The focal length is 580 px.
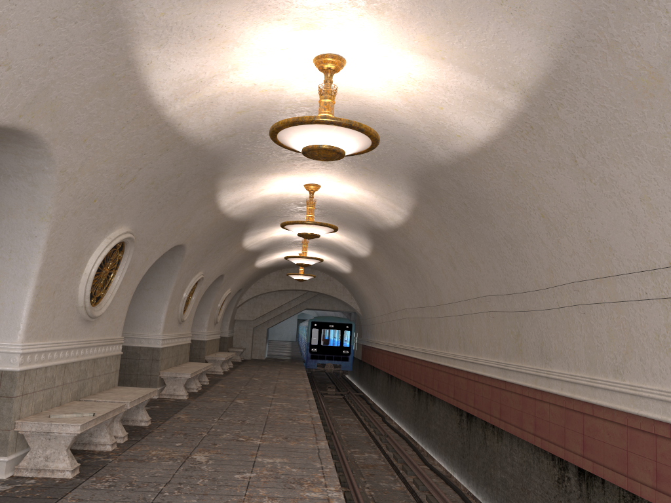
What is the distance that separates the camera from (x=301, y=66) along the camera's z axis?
18.1 ft

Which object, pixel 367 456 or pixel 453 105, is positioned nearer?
pixel 453 105

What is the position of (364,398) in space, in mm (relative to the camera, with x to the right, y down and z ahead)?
(1071, 5527, 21833)

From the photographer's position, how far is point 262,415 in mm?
9972

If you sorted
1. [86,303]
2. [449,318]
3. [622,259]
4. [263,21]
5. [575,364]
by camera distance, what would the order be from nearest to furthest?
[263,21] → [622,259] → [575,364] → [86,303] → [449,318]

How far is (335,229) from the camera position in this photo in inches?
392

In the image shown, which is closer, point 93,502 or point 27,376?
point 93,502

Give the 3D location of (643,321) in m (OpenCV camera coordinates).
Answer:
(2.62, 0.60, 4.95)

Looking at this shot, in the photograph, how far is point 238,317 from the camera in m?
24.8

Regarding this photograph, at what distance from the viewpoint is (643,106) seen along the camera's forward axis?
3.91 metres

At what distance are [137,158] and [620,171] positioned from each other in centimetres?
458

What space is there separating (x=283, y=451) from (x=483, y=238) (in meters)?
3.80

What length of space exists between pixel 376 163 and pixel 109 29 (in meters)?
4.74

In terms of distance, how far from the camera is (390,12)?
4.48 m

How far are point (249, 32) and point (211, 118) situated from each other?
1658mm

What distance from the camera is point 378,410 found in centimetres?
1904

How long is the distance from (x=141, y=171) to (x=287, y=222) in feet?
11.7

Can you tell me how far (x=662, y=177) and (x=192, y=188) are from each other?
5927 millimetres

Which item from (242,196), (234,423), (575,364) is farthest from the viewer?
(242,196)

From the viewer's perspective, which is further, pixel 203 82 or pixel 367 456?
pixel 367 456

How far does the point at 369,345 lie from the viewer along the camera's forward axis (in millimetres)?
22498

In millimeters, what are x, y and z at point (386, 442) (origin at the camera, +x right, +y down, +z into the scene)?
(1187, 4466, 13588)

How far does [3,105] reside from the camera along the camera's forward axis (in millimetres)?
3831
